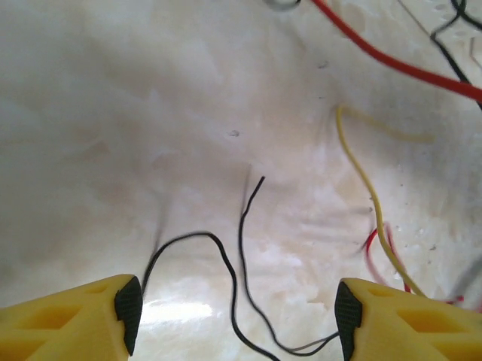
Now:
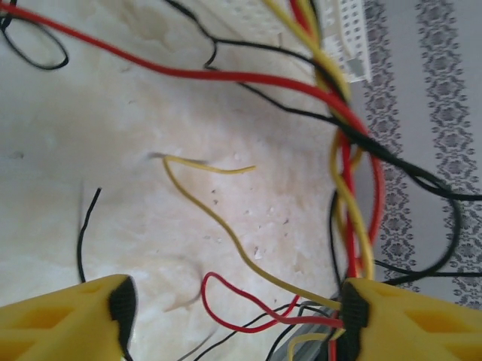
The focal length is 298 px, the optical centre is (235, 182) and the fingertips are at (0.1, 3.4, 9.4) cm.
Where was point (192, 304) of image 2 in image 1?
[330, 303]
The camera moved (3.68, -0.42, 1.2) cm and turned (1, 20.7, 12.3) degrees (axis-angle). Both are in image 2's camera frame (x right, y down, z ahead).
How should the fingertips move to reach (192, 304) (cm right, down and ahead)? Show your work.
Match in image 1: (330, 303)
Lens distortion: small
Without the rotation = (330, 303) rotated by (-1, -20.7, -12.3) degrees = (243, 291)
Shift in x = 243 − 192 = 51 px
Pixels from centre = 243 − 235 = 8 px
Depth = (focal length × move right − pixels from centre × move ahead) / shift = (298 × 3.68 − 8 × 1.2) / 51 = (1096.64 − 9.6) / 51 = 1087.04 / 51 = 21.3 cm
Right of the camera = (x − centre x) × depth / focal length = (192 − 235) × 21.3 / 298 = -3.1 cm
Down from the camera = (y − centre y) × depth / focal length = (304 − 182) × 21.3 / 298 = 8.7 cm
Offset = (right, down, depth) − fingertips = (-3.1, 8.7, 21.3) − (0.1, 3.4, 9.4) = (-3.2, 5.3, 11.9) cm
Would the fingertips close on that exact spot? no
